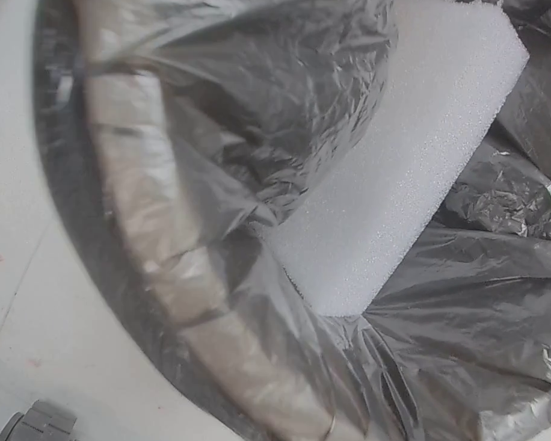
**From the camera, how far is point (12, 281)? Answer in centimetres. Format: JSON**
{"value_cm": 25.0}

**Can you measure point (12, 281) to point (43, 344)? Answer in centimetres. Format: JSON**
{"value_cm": 7.5}

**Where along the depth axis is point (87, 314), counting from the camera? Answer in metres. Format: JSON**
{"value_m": 0.272}

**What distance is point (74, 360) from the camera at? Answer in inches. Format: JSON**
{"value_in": 10.7}

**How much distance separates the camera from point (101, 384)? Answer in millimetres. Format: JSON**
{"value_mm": 281}

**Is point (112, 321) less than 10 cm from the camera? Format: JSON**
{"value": false}

